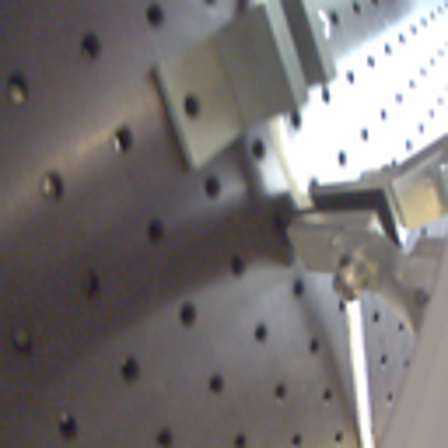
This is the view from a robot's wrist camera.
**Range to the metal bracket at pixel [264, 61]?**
115 millimeters.

